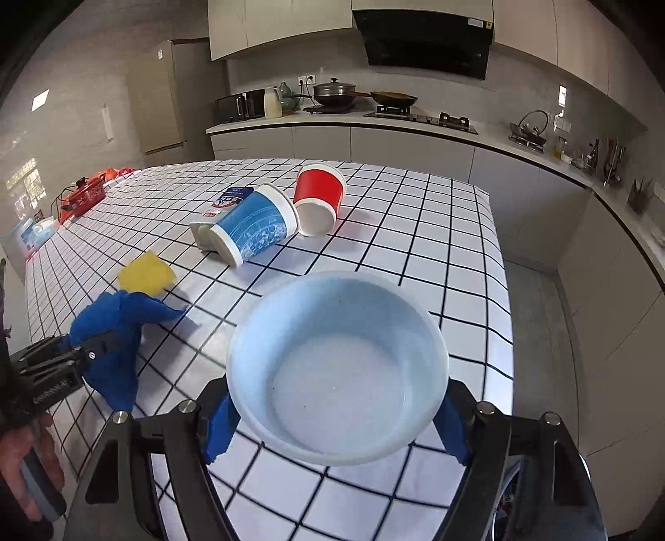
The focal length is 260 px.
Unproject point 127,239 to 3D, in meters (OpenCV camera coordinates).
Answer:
(-0.365, -0.085, 0.332)

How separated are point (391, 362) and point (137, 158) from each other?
2.960 m

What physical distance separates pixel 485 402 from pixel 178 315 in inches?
9.75

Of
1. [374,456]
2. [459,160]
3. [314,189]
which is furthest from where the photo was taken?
[459,160]

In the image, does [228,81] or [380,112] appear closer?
[380,112]

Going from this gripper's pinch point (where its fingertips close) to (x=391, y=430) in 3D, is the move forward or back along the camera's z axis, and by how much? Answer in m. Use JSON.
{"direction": "back", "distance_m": 0.036}

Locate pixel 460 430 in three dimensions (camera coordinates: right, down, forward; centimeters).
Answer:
(4.0, 4.5, 6.5)

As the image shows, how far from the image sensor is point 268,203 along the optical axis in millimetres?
243

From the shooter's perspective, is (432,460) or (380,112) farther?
(380,112)

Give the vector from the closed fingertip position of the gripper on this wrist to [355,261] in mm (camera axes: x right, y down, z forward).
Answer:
(19, -63, 129)

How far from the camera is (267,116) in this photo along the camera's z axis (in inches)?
58.22

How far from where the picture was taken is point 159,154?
5.599ft

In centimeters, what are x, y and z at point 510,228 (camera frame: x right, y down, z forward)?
(111.6, -37.8, 132.3)

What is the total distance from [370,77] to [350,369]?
2.065 metres

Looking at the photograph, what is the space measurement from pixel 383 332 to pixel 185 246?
30.0 centimetres

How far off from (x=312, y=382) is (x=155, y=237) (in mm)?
368

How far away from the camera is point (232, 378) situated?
3.22 inches

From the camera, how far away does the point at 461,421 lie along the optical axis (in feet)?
0.218

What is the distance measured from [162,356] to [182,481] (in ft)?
0.598

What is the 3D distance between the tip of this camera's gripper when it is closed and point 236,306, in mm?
132

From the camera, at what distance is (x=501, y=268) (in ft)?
0.839

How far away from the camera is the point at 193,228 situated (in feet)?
0.859

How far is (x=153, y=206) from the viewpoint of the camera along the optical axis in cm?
41.6

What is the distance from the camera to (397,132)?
1.231 metres

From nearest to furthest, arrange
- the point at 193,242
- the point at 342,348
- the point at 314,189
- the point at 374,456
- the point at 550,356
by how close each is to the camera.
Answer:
the point at 374,456 < the point at 342,348 < the point at 314,189 < the point at 193,242 < the point at 550,356

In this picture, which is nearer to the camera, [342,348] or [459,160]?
[342,348]

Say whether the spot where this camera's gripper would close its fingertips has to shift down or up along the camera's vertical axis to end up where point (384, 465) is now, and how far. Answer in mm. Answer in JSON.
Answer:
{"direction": "down", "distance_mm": 72}
